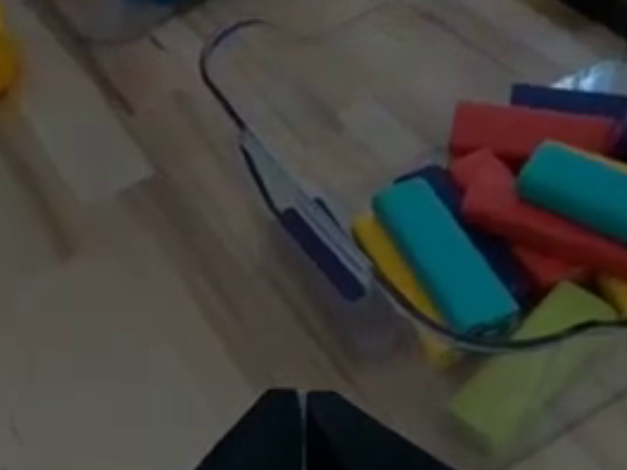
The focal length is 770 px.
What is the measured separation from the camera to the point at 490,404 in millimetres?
281

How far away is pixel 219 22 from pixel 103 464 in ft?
0.946

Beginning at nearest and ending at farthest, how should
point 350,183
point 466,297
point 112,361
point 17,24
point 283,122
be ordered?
1. point 466,297
2. point 112,361
3. point 350,183
4. point 283,122
5. point 17,24

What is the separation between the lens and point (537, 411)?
287mm

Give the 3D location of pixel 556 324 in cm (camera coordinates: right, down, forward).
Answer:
(9.1, 3.4, 30.2)

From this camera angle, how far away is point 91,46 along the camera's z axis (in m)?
0.468

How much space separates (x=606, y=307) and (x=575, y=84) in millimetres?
153

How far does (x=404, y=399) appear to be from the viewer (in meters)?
0.301

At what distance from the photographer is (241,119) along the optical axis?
38.9 centimetres

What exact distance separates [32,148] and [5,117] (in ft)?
0.113

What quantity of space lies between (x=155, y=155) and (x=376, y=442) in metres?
0.334

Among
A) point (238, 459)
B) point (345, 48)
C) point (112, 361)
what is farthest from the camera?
point (345, 48)

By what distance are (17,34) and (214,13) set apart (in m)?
0.126

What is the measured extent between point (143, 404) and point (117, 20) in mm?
275

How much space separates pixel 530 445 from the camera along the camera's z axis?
0.286m

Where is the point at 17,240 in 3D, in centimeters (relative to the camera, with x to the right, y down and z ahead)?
(-14.5, 0.3, 36.6)

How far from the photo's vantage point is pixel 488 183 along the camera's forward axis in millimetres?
331

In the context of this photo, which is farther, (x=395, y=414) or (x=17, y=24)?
(x=17, y=24)

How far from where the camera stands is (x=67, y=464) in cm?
28.8

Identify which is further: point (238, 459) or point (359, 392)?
point (359, 392)

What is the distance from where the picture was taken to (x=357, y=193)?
37.5cm

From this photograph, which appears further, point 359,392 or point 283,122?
point 283,122

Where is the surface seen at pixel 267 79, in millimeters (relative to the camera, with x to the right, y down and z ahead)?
(-27, -86, 436)
